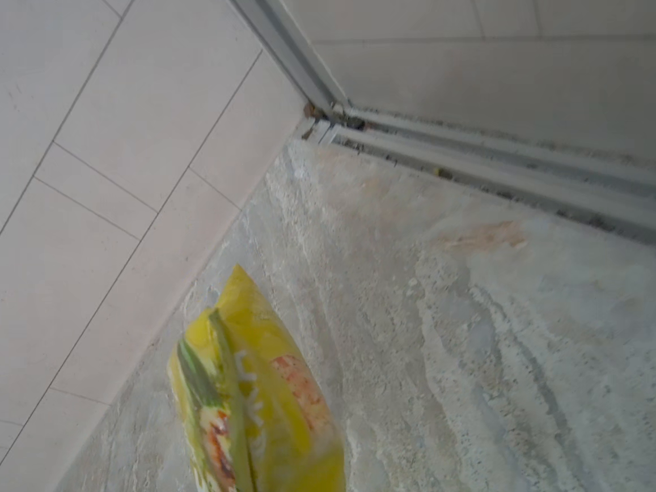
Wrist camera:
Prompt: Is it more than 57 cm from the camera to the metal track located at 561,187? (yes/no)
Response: No.

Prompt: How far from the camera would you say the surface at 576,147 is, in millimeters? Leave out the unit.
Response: 303

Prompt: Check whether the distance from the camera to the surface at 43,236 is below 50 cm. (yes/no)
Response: Yes.

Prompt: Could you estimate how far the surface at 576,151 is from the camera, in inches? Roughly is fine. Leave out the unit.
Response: 12

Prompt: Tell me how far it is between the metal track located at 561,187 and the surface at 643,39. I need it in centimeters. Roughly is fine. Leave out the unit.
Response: 8

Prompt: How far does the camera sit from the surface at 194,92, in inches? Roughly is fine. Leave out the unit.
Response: 16

